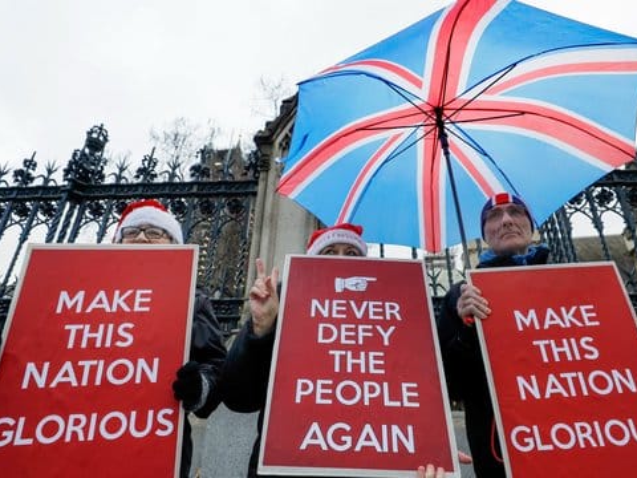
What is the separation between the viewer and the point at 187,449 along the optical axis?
2105 millimetres

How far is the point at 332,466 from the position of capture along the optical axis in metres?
1.65

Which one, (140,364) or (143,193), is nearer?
(140,364)

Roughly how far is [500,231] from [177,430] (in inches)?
79.5

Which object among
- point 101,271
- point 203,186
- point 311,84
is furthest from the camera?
point 203,186

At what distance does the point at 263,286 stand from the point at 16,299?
1120mm

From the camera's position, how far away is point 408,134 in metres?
2.96

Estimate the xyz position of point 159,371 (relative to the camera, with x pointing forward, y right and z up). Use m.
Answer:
(1.90, -0.68, -0.57)

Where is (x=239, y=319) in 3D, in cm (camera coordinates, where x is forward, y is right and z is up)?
(435, -78, -79)

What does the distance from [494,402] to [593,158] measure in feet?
5.76

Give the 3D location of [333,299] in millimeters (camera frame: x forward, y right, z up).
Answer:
(2204, 80, -305)

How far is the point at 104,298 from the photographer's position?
82.8 inches

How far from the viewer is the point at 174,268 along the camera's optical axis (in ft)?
7.16

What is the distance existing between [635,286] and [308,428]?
405 cm

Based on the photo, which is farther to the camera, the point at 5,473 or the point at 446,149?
the point at 446,149

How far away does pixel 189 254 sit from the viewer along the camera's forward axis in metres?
2.23

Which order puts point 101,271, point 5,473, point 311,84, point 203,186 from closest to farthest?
1. point 5,473
2. point 101,271
3. point 311,84
4. point 203,186

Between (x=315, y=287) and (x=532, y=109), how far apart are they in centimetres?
182

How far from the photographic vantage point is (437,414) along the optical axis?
180 centimetres

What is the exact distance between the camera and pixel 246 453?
11.2 ft

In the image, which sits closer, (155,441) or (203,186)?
(155,441)

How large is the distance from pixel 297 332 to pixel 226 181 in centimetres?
357

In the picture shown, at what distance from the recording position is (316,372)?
6.31ft
